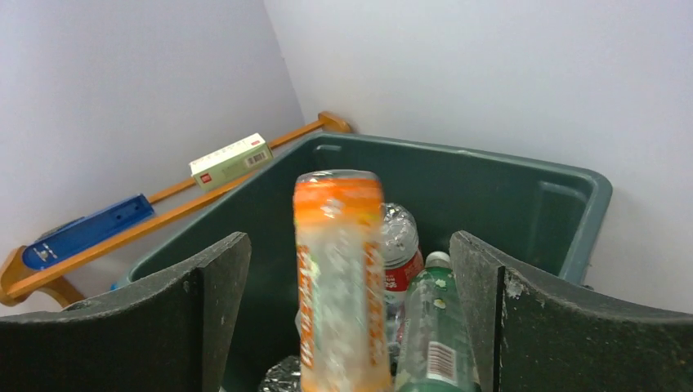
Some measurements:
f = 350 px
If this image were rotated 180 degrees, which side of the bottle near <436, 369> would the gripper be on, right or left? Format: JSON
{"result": "right"}
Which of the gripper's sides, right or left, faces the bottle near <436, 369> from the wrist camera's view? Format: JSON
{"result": "right"}
